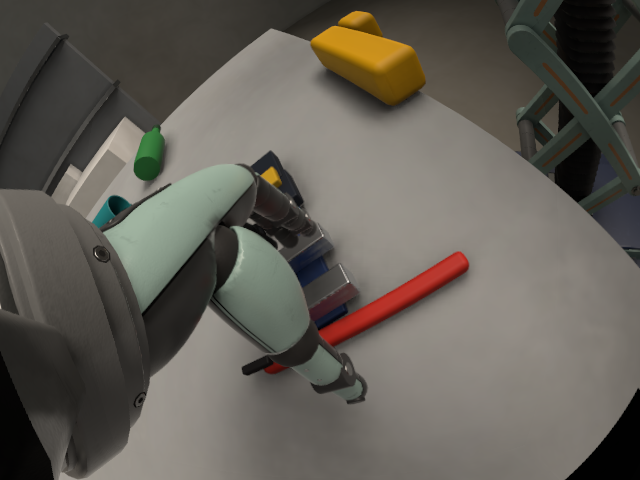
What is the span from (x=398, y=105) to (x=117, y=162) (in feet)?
8.267

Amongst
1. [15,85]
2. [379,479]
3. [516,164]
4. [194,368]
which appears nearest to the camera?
[379,479]

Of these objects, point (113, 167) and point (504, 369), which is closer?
point (504, 369)

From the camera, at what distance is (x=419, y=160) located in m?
0.265

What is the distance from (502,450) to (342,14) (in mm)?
4020

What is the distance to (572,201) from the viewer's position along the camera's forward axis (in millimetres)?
171

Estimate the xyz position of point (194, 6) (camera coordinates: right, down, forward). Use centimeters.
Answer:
(-171.9, -319.8, 303.9)

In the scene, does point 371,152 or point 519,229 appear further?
point 371,152

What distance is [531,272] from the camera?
170 millimetres

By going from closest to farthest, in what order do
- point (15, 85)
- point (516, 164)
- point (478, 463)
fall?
point (478, 463) < point (516, 164) < point (15, 85)

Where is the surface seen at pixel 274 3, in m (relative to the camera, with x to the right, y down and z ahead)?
(-0.654, -3.398, 3.402)

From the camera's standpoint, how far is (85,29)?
2550 millimetres

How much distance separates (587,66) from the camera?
0.326m

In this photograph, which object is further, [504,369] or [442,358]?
[442,358]

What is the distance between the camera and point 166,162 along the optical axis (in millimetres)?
652

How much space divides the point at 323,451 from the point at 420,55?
88.56 inches

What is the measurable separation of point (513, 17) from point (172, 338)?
552mm

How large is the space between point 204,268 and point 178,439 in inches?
11.75

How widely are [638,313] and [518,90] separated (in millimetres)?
1617

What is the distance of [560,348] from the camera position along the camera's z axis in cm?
13.8

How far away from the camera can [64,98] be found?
200.8 cm

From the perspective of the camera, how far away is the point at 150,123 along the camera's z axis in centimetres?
262.6

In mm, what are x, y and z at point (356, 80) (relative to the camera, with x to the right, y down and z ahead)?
(46, -203, 348)
